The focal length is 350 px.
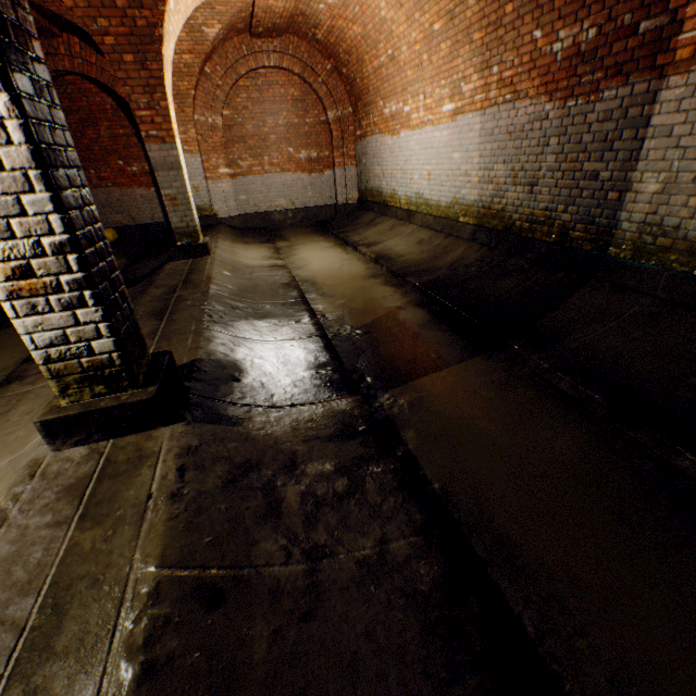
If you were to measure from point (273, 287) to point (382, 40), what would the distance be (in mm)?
5682

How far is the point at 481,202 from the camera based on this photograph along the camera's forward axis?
570 centimetres

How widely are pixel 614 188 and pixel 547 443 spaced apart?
2968 millimetres

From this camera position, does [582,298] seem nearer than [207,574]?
No

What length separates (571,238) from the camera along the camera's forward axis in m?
4.25

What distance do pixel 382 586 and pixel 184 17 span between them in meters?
8.03

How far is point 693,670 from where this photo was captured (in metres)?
1.36

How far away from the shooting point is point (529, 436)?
8.25 feet

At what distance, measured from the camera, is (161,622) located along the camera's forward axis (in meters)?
1.23

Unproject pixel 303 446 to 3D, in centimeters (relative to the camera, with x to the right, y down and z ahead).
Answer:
(-30, 66, 234)

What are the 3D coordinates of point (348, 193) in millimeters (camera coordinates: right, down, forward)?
(18, -4999, 11227)

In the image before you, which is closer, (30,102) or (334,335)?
(30,102)

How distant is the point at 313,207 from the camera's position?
11445mm

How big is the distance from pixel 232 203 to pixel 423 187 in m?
6.11

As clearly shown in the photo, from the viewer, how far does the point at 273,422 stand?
99.4 inches

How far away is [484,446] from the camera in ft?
8.08

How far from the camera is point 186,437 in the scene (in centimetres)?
207

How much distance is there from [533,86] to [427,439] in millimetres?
4601

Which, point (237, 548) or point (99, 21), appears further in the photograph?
point (99, 21)

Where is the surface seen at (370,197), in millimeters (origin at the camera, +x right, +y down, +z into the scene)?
(669, -4521, 10445)

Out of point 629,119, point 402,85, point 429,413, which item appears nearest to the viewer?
point 429,413

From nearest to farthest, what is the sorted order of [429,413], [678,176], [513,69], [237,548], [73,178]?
1. [237,548]
2. [73,178]
3. [429,413]
4. [678,176]
5. [513,69]

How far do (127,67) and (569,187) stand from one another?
6222mm
